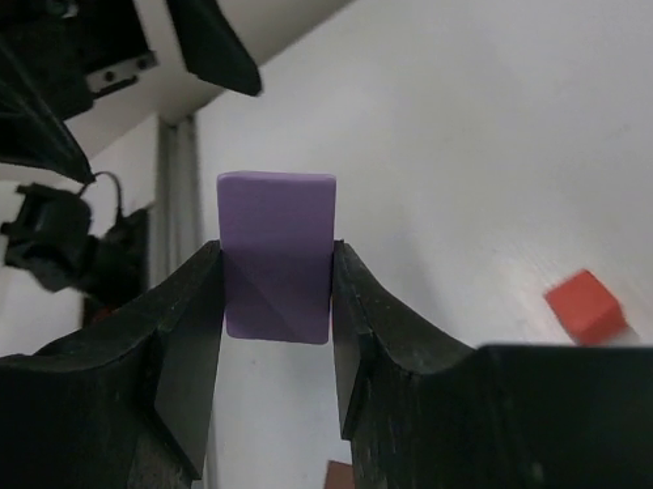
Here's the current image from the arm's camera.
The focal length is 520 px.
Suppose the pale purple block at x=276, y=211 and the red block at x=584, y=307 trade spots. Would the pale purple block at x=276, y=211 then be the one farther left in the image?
no
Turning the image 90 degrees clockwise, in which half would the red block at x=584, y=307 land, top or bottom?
bottom
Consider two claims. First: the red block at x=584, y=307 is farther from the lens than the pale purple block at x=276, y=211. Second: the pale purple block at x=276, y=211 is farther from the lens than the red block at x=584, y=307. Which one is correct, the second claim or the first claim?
the first claim
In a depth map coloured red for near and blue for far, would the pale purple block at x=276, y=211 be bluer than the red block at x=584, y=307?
no
